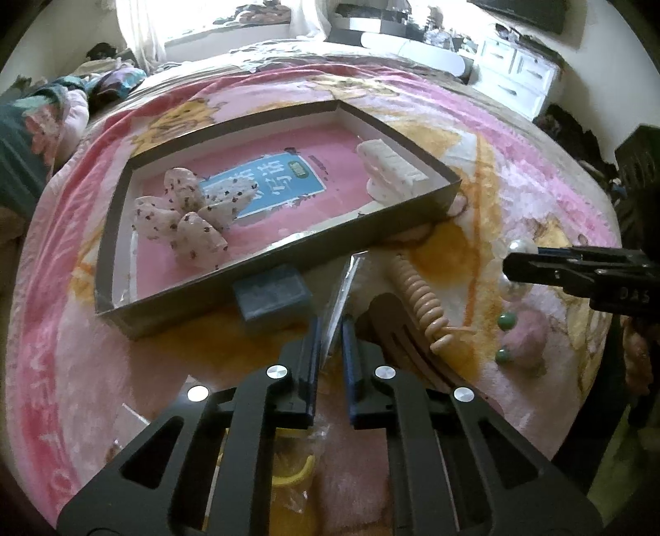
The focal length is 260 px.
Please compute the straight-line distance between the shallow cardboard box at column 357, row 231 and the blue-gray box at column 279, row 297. ~6.8 centimeters
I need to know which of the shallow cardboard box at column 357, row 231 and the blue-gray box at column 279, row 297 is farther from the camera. the shallow cardboard box
